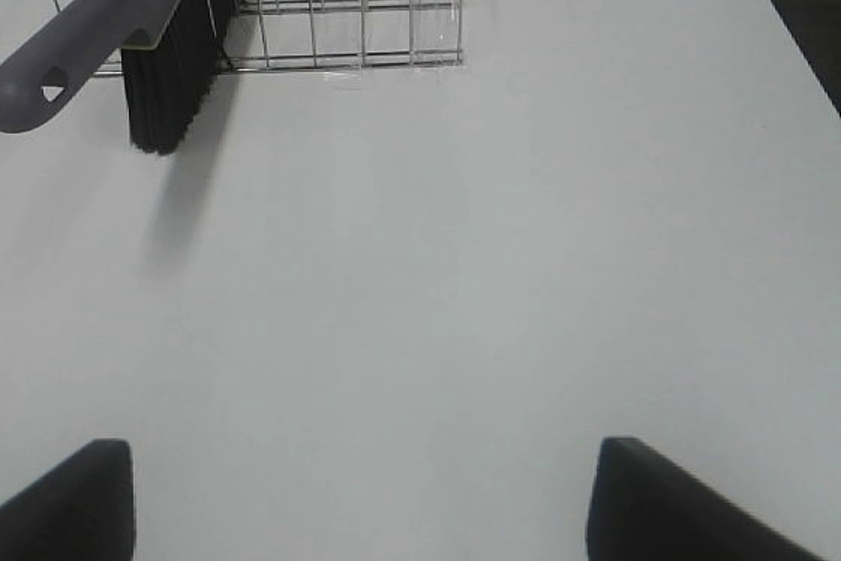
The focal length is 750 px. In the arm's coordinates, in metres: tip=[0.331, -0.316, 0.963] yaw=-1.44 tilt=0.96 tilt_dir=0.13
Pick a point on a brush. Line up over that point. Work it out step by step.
Brush: pixel (107, 38)
Going straight down, the gripper lands: below the image
Error right in the image ≈ -0.130 m
Error up in the image ≈ 0.301 m
Image right, in the arm's axes = (cos(yaw), sin(yaw)) = (cos(-1.44), sin(-1.44)) = (0.130, -0.991)
Image up, in the arm's axes = (-sin(yaw), cos(yaw)) = (0.991, 0.130)
Move = error right × image right + error up × image up = -0.130 × (0.130, -0.991) + 0.301 × (0.991, 0.130) = (0.281, 0.168) m
New position = tip + move = (0.331, -0.316) + (0.281, 0.168) = (0.612, -0.148) m
Length of the move = √(0.281² + 0.168²) = 0.327 m
Lined up before moving (within 0.02 m)? 0.327 ≥ 0.02, so no
